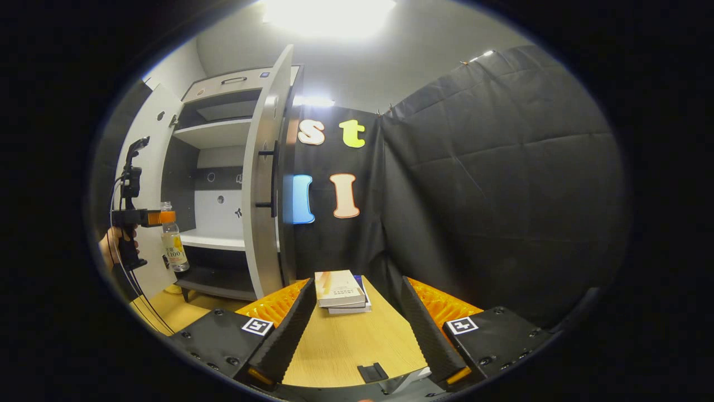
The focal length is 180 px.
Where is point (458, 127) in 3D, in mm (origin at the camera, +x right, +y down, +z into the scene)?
(482, -417, 664)

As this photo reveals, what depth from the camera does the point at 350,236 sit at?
1.152 metres

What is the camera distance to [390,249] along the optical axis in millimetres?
1127

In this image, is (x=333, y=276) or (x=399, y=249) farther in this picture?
(x=399, y=249)

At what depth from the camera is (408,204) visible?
1.011 meters

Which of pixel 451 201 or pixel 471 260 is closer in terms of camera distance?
pixel 471 260

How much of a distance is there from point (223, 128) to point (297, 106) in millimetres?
326

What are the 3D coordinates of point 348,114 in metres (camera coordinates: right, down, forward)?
(-0.060, -0.817, 1.254)

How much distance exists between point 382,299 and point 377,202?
74.0 cm

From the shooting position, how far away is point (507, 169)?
47.4 centimetres

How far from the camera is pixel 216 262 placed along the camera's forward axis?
2.128 feet

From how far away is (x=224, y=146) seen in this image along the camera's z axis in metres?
0.666

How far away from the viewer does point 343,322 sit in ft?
1.758

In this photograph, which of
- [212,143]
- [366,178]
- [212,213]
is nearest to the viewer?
[212,143]

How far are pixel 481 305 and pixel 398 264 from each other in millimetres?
605

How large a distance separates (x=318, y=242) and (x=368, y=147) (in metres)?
0.848

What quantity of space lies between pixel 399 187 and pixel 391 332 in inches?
35.36

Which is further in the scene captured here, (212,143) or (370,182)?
(370,182)

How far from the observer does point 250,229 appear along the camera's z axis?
235 mm

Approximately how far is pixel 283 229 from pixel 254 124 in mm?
364

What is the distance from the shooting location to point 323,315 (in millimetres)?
578

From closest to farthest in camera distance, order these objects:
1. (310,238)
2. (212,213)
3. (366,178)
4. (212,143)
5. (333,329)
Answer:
(333,329) → (212,143) → (212,213) → (310,238) → (366,178)

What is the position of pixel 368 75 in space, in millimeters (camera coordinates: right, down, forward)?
(151, -1775, 1601)
